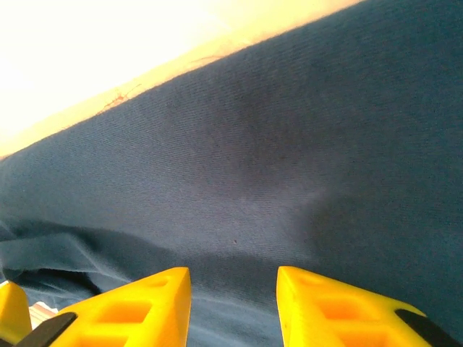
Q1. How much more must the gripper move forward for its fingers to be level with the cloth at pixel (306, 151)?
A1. roughly 0.8 centimeters

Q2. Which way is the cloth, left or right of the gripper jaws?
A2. right

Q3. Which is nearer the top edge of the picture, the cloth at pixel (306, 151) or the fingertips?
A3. the cloth at pixel (306, 151)

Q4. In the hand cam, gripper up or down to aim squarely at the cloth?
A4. up

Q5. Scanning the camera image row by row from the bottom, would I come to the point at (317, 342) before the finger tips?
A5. yes

